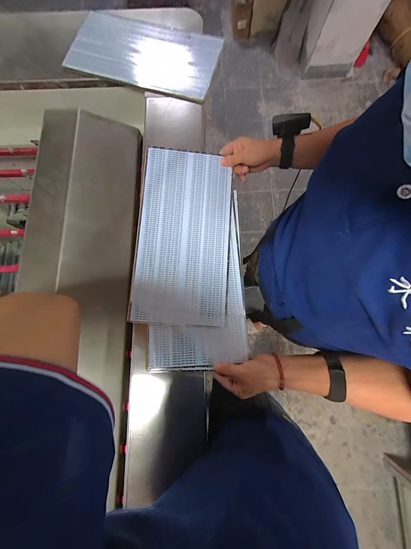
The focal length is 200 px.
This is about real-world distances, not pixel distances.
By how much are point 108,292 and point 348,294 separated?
1.593 ft

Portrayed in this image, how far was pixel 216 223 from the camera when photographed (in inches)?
17.05

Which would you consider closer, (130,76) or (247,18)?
(130,76)

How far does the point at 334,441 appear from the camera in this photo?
3.742 ft

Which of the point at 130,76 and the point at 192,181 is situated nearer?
the point at 192,181

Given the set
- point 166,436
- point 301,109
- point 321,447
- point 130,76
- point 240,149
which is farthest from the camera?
point 301,109

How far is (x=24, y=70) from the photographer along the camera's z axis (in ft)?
2.14

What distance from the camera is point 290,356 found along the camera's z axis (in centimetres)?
36.1

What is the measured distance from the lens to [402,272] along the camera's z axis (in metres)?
0.16

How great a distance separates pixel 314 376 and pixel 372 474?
4.675ft

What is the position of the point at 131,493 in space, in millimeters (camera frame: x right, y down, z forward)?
(-116, 342, 315)

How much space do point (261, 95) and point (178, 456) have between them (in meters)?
2.20

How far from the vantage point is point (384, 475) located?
43.73 inches

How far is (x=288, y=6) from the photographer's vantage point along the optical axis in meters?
1.45

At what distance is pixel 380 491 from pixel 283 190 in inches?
73.00

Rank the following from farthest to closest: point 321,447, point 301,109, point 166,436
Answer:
point 301,109 > point 321,447 > point 166,436

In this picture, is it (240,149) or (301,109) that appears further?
(301,109)

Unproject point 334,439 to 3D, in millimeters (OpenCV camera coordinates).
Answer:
(730, 936, 1141)

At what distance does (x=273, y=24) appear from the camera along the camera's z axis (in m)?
1.52

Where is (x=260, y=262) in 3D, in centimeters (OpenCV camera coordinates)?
(12.1, -2.5, 44.6)

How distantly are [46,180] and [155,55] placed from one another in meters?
0.56

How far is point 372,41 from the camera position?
1.51 metres

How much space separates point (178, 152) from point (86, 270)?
13.30 inches
